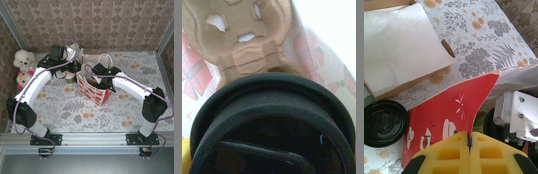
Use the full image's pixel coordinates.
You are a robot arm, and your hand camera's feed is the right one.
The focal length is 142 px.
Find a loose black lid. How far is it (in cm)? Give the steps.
Location: (381, 122)
Edges: (381, 100), (381, 147)
Size in pixels = 147 − 100 = 47 px
True size ≈ 9.0 cm
Depth = focal length × true size ÷ size in pixels = 142 × 9.0 ÷ 47 = 27.2 cm
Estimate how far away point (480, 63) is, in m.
0.482
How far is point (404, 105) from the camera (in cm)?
32.9
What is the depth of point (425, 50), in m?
0.346
